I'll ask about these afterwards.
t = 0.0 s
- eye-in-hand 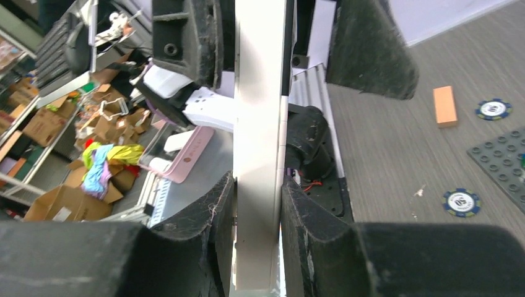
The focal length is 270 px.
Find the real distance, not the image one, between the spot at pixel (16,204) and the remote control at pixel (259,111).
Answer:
3727 millimetres.
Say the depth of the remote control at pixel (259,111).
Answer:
115 millimetres.
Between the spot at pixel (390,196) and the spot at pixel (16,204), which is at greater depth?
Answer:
The spot at pixel (16,204).
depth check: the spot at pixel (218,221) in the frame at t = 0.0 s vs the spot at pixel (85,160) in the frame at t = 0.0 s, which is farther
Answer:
The spot at pixel (85,160) in the frame at t = 0.0 s.
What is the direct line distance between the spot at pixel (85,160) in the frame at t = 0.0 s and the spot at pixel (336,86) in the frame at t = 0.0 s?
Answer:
2715 millimetres.
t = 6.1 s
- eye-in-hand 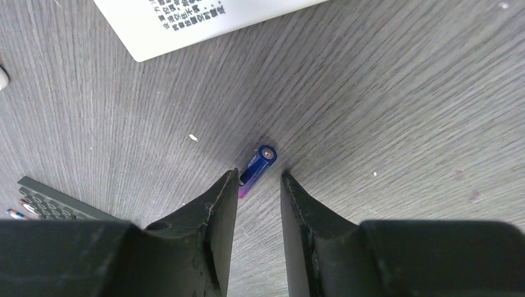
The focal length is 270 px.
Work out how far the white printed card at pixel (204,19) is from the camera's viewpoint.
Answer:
95 millimetres.
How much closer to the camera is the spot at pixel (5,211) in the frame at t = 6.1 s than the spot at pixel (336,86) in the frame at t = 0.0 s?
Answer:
203 millimetres.
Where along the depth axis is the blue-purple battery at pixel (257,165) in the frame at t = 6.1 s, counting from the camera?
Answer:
141 millimetres.
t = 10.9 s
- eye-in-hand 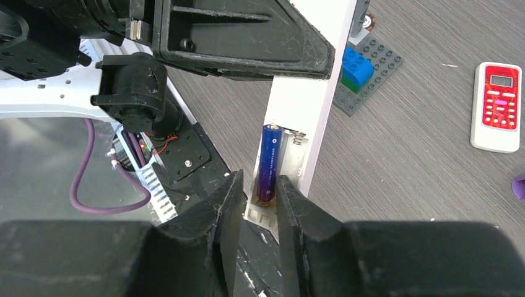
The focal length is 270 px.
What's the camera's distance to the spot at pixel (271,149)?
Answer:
139 millimetres.
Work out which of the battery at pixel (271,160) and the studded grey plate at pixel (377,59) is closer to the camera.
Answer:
The battery.
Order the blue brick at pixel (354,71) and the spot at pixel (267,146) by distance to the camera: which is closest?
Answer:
The spot at pixel (267,146).
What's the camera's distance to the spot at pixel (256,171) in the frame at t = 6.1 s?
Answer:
143 millimetres.
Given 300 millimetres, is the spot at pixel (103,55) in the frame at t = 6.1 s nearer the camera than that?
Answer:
Yes.
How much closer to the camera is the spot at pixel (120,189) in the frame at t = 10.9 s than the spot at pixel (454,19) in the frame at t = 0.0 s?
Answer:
137 millimetres.
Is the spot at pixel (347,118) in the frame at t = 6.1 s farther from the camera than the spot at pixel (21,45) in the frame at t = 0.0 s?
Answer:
No.
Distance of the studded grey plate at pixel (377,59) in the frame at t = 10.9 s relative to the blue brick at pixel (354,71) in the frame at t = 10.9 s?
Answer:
75 millimetres.
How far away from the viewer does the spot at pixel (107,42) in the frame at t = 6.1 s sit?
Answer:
122 millimetres.
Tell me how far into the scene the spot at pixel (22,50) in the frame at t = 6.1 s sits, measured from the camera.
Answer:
143 millimetres.
